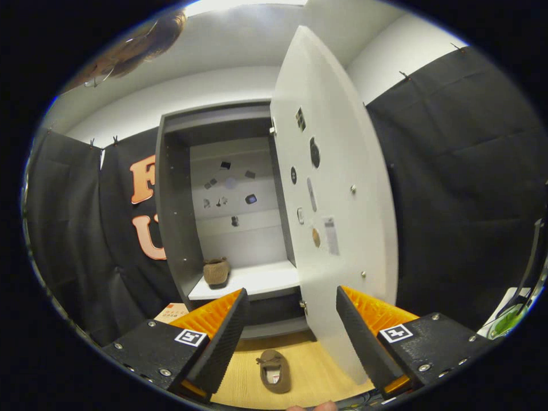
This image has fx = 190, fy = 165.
Range to the cabinet shelf @ <262, 281>, in centimetres? No need to be exact. Tell me briefly. I'd estimate 51 centimetres.
Checking: how far is the spot at <265, 189> from my camera right now, in centimetres? No need to be exact. Tell me briefly. It's 76 centimetres away.
Let me check the distance from the spot at <133, 185> to the cabinet shelf @ <262, 281>. Measure in centimetres. No need to be exact. Tell me briefly. 92 centimetres or so.
So how far is the spot at <201, 154> from the spot at <265, 189>, in centimetres? No need to be exact. Tell me briefly. Just about 33 centimetres.
closer to camera: the spot at <444, 209> or the spot at <405, 181>? Tell me briefly. Going with the spot at <444, 209>.
The spot at <406, 208> is how far from the spot at <405, 181>, in centimetres? No need to be exact. Tell me briefly. roughly 17 centimetres
